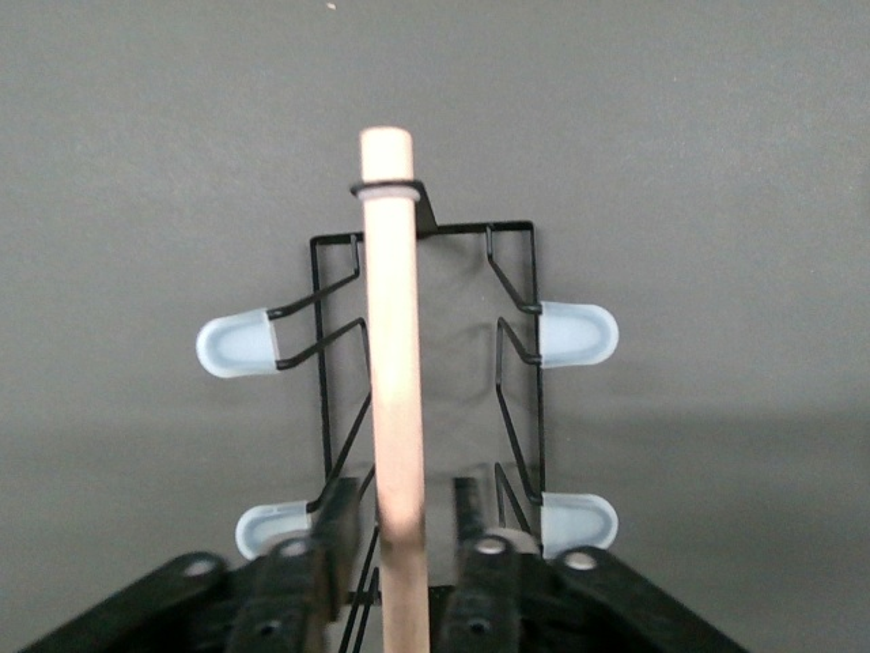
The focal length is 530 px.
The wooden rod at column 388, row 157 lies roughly 11.1 cm from the fingertips.
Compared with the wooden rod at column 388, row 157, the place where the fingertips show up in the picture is lower.
